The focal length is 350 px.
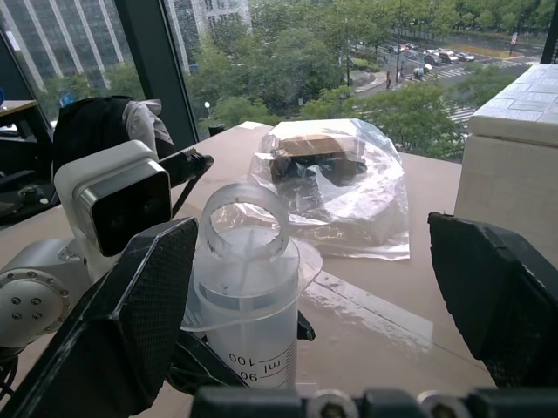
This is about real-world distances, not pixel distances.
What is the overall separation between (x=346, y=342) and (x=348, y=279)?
78 mm

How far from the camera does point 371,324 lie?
0.322 meters

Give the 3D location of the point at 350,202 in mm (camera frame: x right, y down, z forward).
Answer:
(98, -8, 435)

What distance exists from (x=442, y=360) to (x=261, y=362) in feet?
0.589

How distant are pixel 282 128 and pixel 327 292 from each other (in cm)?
29.2

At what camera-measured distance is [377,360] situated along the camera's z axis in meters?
0.292

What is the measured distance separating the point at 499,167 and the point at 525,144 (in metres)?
0.026

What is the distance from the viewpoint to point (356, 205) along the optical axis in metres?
0.428

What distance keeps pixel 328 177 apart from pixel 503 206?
22.7 centimetres

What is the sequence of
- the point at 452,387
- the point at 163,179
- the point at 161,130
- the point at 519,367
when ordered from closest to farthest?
the point at 519,367 → the point at 163,179 → the point at 452,387 → the point at 161,130

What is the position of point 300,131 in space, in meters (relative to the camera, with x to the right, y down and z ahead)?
(0.042, -0.118, 0.529)

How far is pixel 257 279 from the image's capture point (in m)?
0.172

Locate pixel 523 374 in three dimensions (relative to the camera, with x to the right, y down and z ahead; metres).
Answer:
(0.047, 0.031, 0.064)

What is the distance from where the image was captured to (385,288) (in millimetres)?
353

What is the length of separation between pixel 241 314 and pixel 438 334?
21.6 centimetres

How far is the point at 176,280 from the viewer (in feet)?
0.275

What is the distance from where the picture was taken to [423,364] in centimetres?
28.3

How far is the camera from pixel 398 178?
45.0 centimetres

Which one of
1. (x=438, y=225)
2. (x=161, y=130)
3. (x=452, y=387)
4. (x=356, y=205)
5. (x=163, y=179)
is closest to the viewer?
(x=438, y=225)

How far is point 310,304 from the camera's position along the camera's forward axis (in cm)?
35.2

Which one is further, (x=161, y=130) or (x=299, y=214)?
(x=161, y=130)

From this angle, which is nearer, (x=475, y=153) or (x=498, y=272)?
(x=498, y=272)

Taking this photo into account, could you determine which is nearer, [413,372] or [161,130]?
[413,372]
